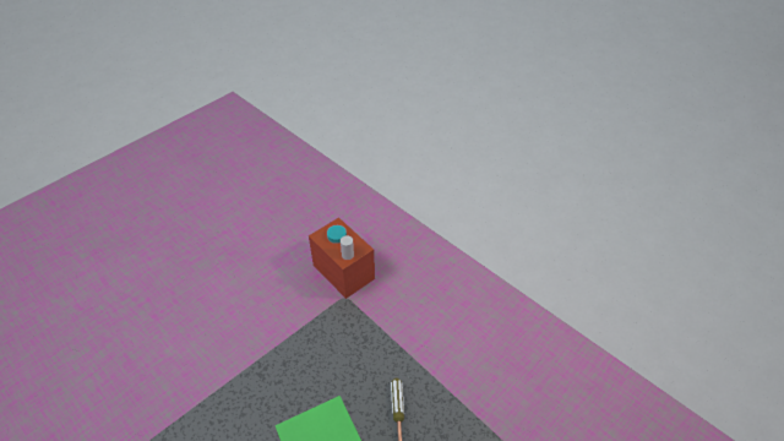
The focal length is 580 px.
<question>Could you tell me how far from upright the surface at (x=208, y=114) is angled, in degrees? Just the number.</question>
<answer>90</answer>
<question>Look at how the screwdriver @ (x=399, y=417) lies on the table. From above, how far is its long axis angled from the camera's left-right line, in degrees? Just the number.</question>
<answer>87</answer>
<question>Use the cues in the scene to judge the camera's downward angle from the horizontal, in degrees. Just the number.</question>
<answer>47</answer>
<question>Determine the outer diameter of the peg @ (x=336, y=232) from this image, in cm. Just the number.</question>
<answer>3</answer>
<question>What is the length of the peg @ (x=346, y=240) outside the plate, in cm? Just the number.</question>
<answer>3</answer>
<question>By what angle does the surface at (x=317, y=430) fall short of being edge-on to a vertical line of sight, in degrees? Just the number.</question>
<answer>90</answer>
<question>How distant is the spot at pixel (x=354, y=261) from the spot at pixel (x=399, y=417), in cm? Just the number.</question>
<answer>22</answer>
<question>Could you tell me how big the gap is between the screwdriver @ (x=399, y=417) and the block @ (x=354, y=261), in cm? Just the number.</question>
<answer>15</answer>
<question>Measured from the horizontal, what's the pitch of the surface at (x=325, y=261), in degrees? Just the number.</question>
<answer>89</answer>
